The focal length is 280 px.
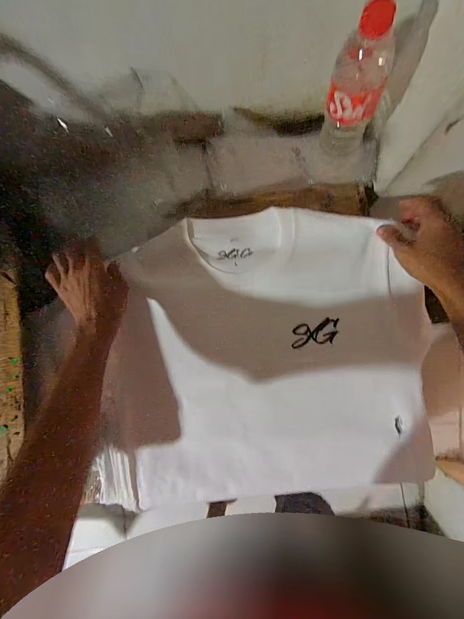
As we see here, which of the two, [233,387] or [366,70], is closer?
[366,70]

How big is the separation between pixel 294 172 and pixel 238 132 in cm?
11.6

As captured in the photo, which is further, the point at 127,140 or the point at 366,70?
the point at 127,140

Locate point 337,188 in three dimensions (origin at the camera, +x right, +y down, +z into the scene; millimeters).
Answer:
(183, -208, 504)

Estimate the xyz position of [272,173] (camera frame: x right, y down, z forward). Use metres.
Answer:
(0.071, -0.238, 0.509)

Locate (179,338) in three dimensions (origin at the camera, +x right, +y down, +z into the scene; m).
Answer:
(-0.085, 0.047, 0.444)

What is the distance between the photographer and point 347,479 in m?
0.418

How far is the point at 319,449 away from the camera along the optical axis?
43.7 cm

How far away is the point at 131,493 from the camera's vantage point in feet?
1.433

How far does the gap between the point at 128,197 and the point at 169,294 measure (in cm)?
19.5

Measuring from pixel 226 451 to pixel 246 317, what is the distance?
21.8cm

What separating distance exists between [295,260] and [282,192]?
0.441ft

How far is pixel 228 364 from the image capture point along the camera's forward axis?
0.445 metres

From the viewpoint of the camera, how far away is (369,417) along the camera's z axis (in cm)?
43.2

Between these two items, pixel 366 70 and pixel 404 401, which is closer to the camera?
pixel 366 70

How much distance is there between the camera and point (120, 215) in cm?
49.5

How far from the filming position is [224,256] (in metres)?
0.458

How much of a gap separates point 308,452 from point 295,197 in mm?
427

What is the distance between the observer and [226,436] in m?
0.440

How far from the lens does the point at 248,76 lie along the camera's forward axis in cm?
45.9

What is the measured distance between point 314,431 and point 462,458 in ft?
3.664
